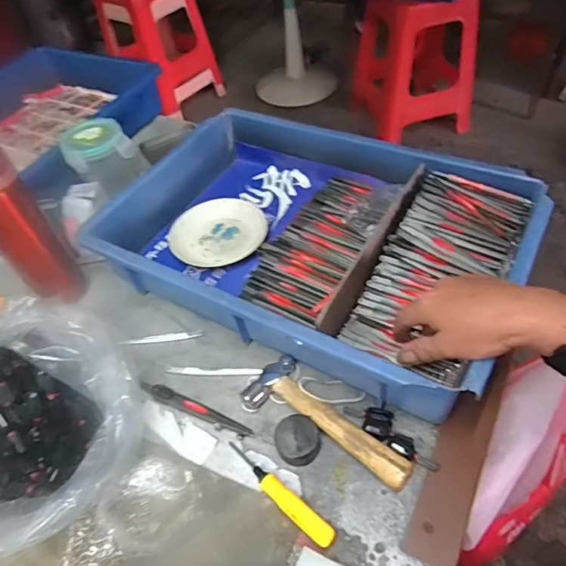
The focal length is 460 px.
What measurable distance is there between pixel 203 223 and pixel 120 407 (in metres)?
0.28

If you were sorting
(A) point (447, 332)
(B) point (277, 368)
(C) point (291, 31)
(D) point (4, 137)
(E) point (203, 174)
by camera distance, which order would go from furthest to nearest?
(C) point (291, 31), (D) point (4, 137), (E) point (203, 174), (B) point (277, 368), (A) point (447, 332)

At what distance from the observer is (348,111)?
203.8cm

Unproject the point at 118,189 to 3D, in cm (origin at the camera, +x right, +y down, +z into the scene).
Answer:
(-21.1, -12.0, 59.5)

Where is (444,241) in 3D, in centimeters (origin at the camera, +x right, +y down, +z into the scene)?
(16.3, -4.2, 46.8)

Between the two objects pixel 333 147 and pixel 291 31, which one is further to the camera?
pixel 291 31

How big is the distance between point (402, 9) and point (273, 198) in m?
1.29

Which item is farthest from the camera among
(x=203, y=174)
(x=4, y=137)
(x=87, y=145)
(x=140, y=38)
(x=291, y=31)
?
(x=291, y=31)

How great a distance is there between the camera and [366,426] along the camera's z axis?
0.40 meters

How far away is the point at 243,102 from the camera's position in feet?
7.28

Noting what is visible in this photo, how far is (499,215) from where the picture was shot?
0.49 metres

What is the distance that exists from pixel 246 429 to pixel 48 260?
0.923 ft

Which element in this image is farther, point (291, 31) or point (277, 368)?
point (291, 31)

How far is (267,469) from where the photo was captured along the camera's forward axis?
0.39 metres

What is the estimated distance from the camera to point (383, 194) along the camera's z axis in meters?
0.57

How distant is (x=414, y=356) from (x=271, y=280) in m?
0.18

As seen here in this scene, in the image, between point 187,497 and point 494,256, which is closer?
point 187,497

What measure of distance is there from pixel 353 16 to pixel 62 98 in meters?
1.52

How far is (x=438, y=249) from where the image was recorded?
0.47 metres

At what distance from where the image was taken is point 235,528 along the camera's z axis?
362mm

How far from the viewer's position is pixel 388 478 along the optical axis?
0.36m

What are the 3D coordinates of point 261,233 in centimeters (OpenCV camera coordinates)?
(-2.6, -6.0, 56.2)

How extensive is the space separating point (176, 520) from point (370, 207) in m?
0.38
